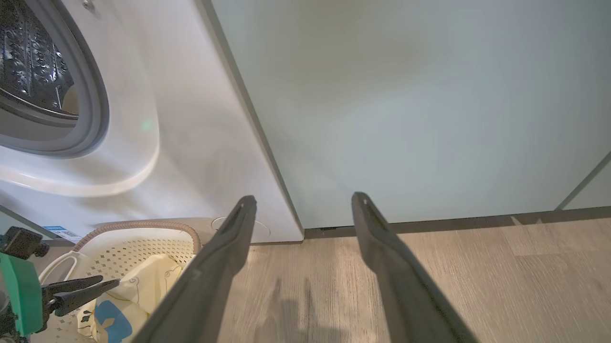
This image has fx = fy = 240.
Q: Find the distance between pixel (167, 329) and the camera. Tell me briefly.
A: The depth is 54 mm.
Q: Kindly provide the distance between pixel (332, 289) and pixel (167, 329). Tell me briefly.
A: I get 431 mm.
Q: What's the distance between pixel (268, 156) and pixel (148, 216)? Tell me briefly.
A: It comes to 299 mm.
